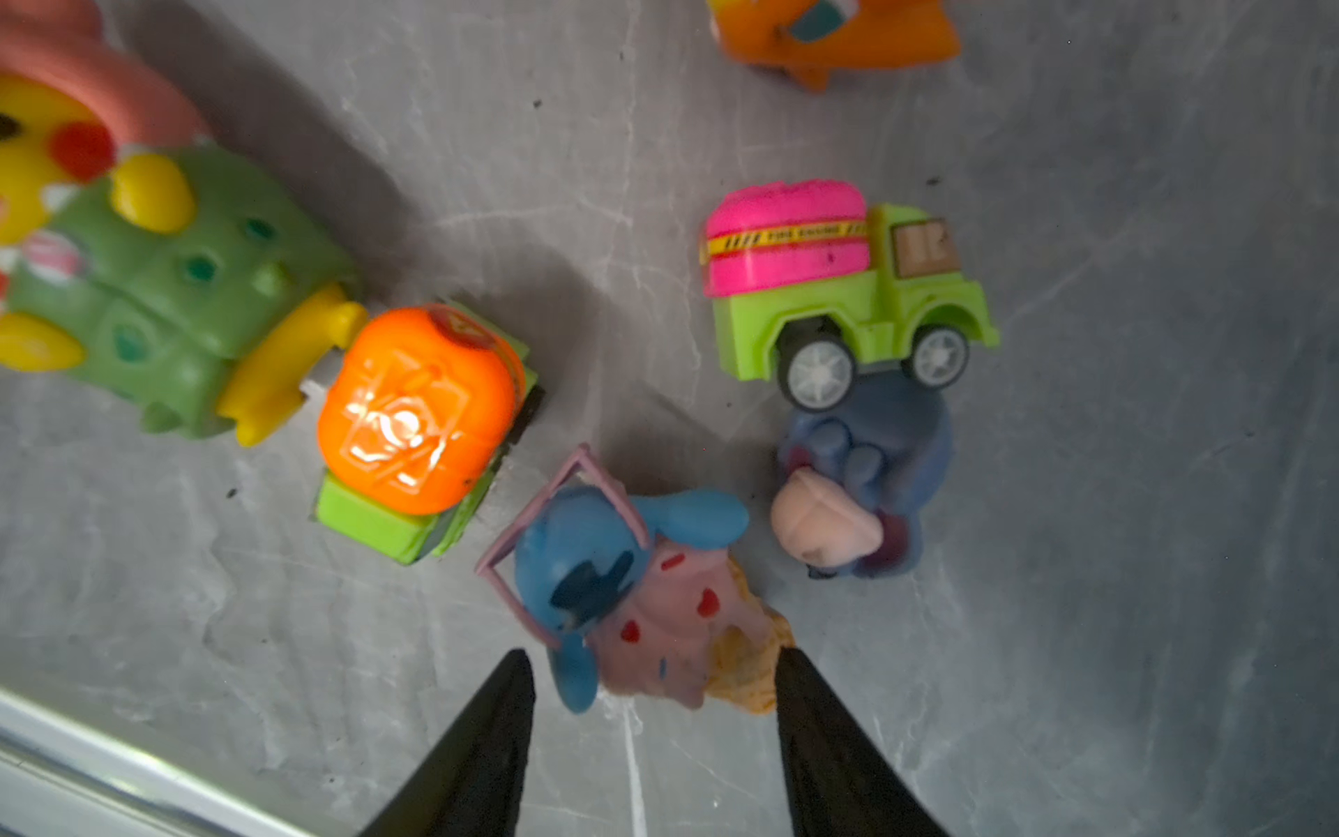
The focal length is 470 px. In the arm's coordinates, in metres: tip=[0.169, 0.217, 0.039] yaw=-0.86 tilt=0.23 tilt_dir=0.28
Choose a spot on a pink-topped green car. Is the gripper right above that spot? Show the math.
Pink-topped green car: at (839, 289)
Where the gripper would land: (658, 676)
Error right in the picture ≈ 0.033 m
Error up in the picture ≈ 0.072 m
Picture right, in the arm's axes = (cos(yaw), sin(yaw)) = (cos(-0.86), sin(-0.86)) = (0.652, -0.758)
Picture up, in the arm's axes = (-sin(yaw), cos(yaw)) = (0.758, 0.652)
Move = error right × picture right + error up × picture up = 0.033 × (0.652, -0.758) + 0.072 × (0.758, 0.652) = (0.076, 0.022) m
Target = tip + move = (0.169, 0.217) + (0.076, 0.022) = (0.245, 0.239) m
Distance to move = √(0.076² + 0.022²) = 0.079 m
Lined up (within 0.02 m)? 0.079 ≥ 0.02, so no
